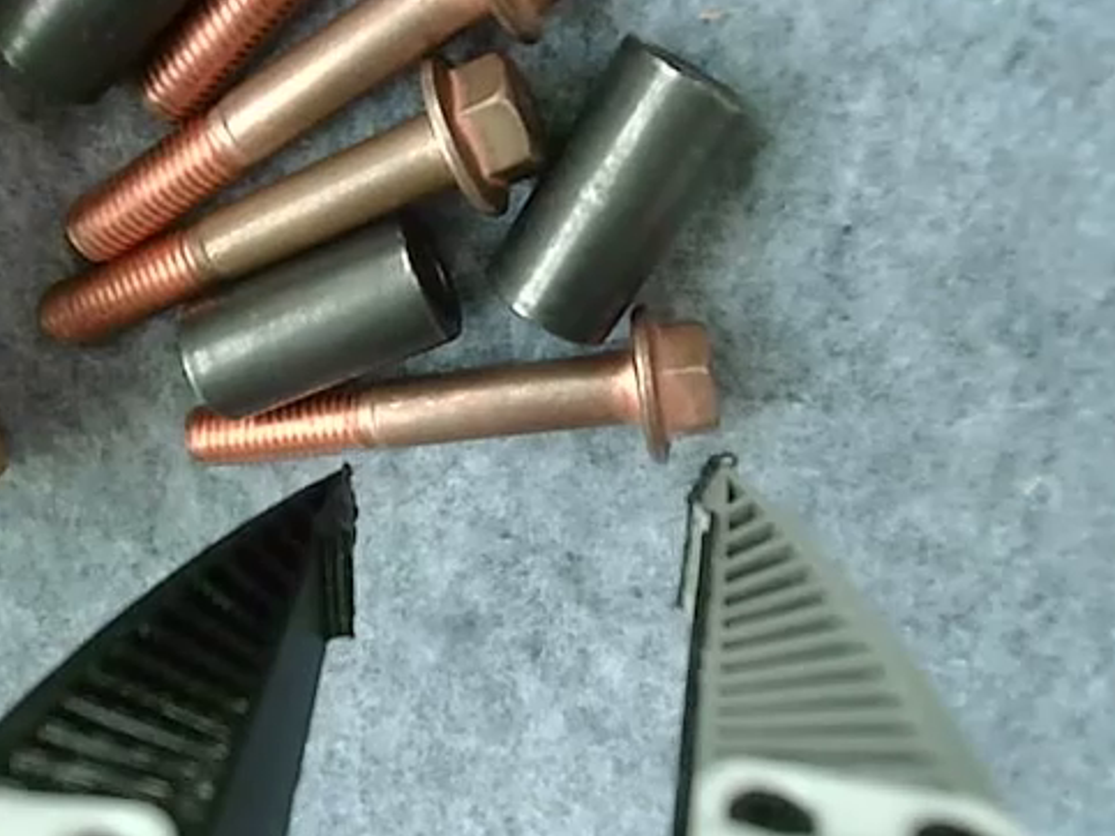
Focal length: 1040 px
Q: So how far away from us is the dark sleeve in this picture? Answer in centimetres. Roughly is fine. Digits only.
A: 13
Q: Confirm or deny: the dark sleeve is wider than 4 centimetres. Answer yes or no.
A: No
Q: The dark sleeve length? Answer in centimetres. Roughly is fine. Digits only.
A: 4
